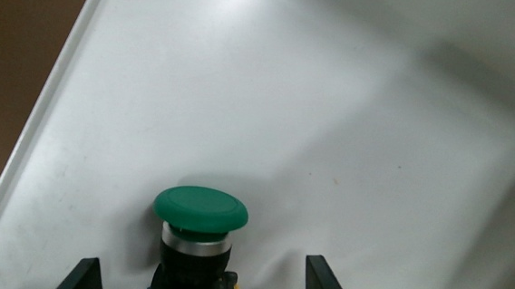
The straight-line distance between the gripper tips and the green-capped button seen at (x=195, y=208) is 0.033m.
